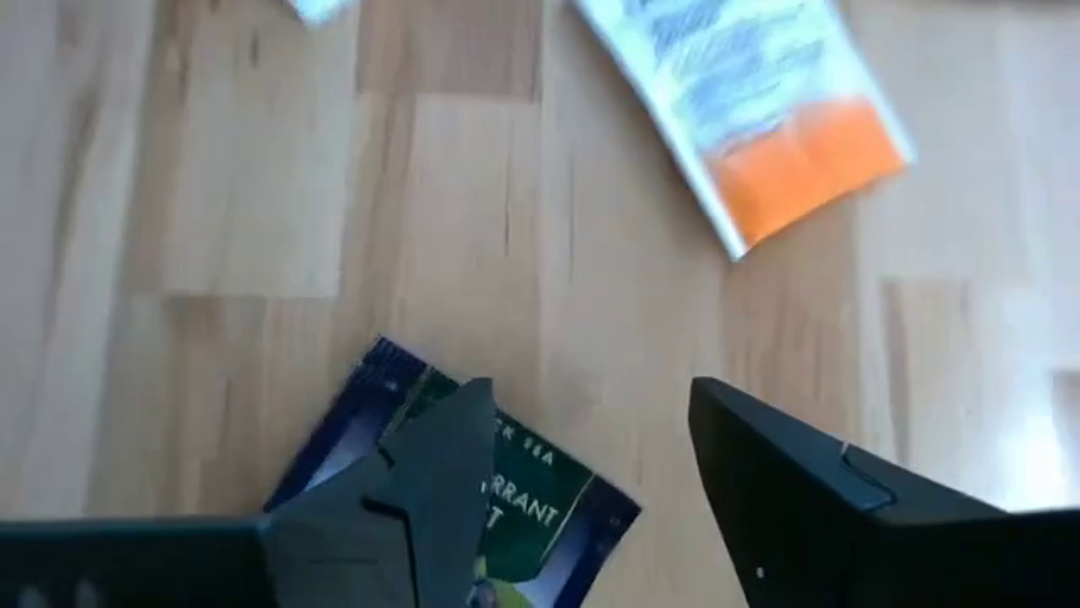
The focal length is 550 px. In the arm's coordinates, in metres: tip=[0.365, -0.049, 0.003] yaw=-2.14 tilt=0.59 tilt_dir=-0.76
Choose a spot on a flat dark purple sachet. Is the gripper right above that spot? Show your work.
Flat dark purple sachet: at (547, 514)
Spot straight below the gripper: (589, 402)
Error right in the picture ≈ -0.009 m
Error up in the picture ≈ -0.023 m
Picture right, in the arm's axes = (cos(yaw), sin(yaw)) = (cos(-2.14), sin(-2.14)) = (-0.539, -0.842)
Picture up, in the arm's axes = (-sin(yaw), cos(yaw)) = (0.842, -0.539)
Move = error right × picture right + error up × picture up = -0.009 × (-0.539, -0.842) + (-0.023) × (0.842, -0.539) = (-0.015, 0.020) m
Target = tip + move = (0.365, -0.049) + (-0.015, 0.020) = (0.350, -0.029) m
Length of the move = √((-0.015)² + 0.020²) = 0.025 m
Lined up (within 0.02 m)? 0.025 ≥ 0.02, so no
